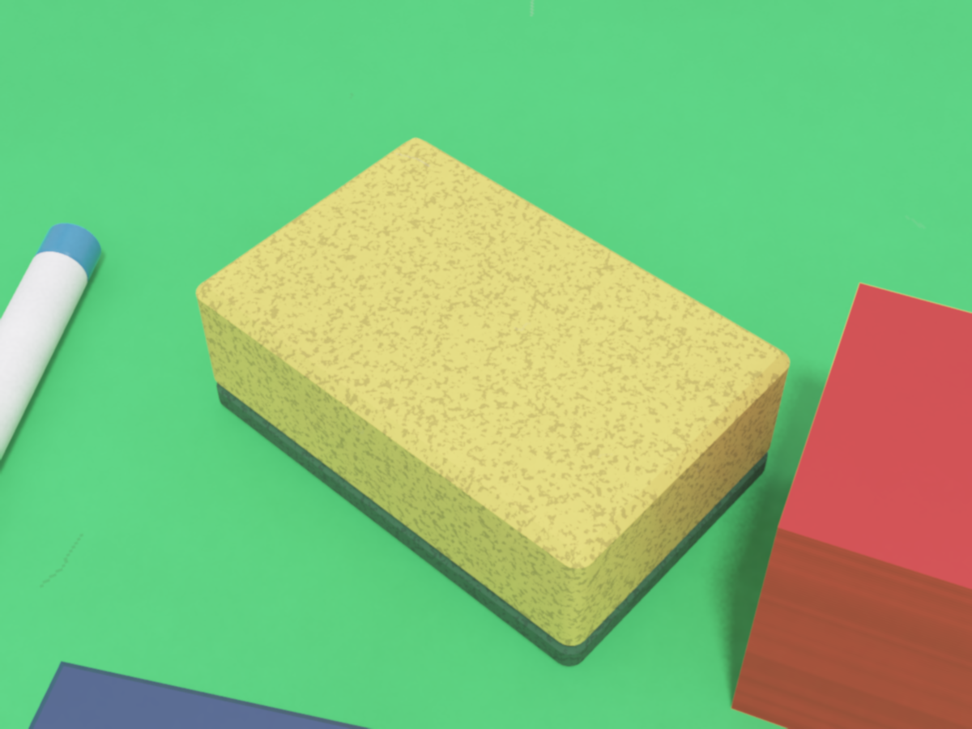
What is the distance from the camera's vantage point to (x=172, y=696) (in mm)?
183

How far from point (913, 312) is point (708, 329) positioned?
0.039 meters

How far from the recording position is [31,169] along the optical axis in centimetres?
33.8

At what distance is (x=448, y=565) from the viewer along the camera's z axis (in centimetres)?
25.7

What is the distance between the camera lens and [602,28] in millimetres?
375

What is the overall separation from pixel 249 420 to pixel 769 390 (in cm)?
10.2

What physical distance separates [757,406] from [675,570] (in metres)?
0.035

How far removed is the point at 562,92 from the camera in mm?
357

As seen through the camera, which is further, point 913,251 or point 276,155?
point 276,155

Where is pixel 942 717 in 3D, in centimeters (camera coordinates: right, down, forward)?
(7.1, 5.5, 22.1)

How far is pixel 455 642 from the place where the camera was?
0.252m

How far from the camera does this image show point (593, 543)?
0.227m

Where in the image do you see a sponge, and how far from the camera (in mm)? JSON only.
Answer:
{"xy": [494, 390], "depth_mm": 247}

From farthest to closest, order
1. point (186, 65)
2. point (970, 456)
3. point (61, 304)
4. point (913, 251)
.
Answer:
point (186, 65)
point (913, 251)
point (61, 304)
point (970, 456)

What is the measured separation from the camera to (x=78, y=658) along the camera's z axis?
0.251 m

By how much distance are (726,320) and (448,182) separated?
0.208 ft

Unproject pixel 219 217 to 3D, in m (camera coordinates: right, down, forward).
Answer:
(-0.061, -0.034, 0.326)

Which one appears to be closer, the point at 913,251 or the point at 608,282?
the point at 608,282
